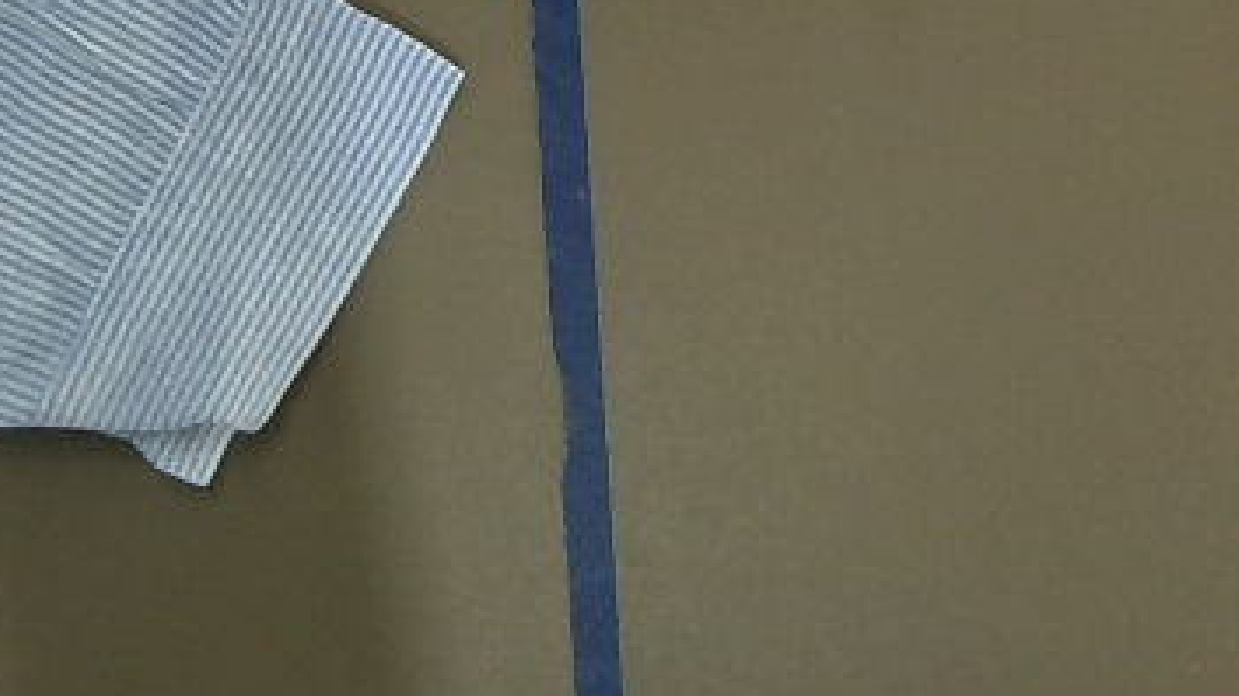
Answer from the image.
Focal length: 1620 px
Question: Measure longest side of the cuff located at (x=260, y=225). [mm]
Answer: About 101 mm.

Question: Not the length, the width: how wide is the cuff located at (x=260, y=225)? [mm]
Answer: About 43 mm.

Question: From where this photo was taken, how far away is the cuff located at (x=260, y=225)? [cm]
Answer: About 32.6 cm.

